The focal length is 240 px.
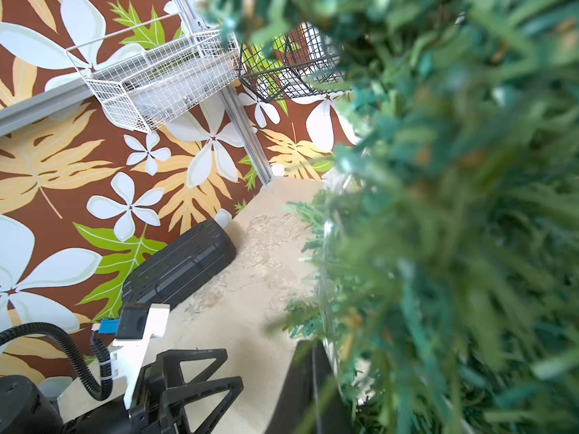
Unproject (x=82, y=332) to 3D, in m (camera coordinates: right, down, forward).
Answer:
(-0.457, 0.239, 0.579)

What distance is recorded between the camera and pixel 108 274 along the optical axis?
1.951 ft

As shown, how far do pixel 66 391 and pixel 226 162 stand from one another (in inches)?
23.64

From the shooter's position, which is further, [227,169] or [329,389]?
[227,169]

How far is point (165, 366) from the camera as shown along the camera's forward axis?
1.053 ft

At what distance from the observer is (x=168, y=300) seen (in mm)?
551

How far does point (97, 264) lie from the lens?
1.892 feet

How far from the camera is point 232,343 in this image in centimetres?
45.1

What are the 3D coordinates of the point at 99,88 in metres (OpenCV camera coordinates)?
(-0.343, -0.217, 0.470)

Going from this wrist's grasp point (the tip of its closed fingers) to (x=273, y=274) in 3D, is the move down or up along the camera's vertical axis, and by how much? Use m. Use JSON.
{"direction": "down", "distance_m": 0.065}

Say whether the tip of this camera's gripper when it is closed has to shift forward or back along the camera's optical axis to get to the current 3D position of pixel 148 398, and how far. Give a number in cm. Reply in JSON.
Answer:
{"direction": "forward", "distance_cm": 16.9}

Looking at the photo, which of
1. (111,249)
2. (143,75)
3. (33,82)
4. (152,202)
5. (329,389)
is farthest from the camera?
(152,202)

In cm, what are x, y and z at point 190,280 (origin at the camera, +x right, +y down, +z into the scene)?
(-21.8, 13.2, 56.1)

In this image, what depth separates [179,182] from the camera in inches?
26.68

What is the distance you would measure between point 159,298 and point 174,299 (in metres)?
0.03

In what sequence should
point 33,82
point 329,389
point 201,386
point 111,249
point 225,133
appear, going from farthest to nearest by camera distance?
point 225,133 > point 111,249 > point 33,82 > point 201,386 > point 329,389

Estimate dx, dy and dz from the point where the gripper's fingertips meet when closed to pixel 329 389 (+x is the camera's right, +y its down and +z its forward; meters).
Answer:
(0.003, -0.005, -0.026)

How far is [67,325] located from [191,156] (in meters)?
0.44

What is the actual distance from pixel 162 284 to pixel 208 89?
0.40 m

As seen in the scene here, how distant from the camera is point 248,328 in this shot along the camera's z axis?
45.9 centimetres

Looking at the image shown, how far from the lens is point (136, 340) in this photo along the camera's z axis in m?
0.27

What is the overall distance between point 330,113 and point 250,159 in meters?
0.35

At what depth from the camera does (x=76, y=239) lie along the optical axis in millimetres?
543

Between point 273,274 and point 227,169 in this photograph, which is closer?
point 273,274

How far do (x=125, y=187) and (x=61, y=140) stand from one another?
129 mm

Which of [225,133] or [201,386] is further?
[225,133]

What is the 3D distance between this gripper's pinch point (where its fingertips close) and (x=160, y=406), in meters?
0.22
